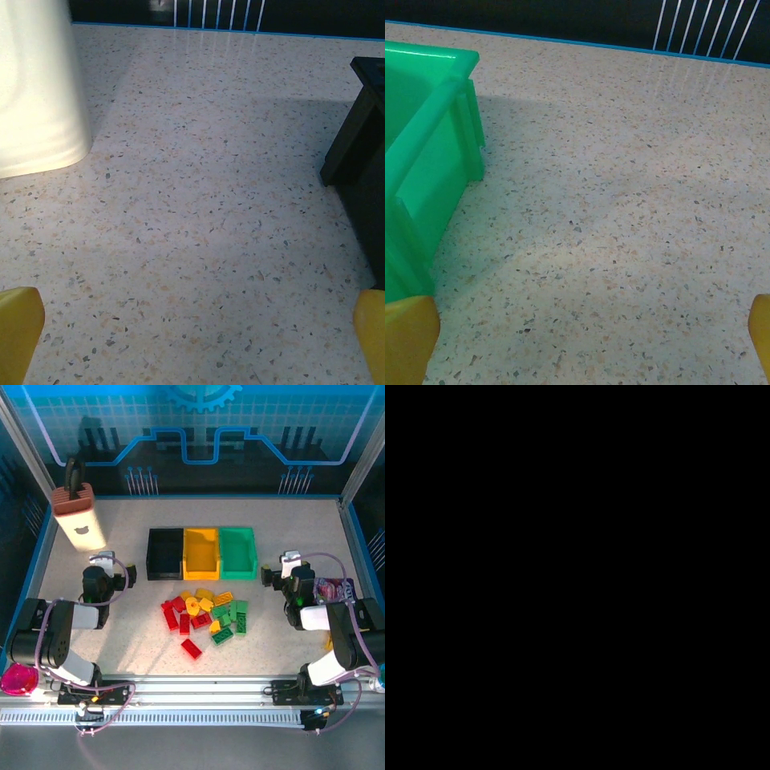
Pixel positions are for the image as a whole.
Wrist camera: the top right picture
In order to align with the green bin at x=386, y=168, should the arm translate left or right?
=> Should be left.
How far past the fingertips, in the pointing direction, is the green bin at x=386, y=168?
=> It's 1.8 inches.
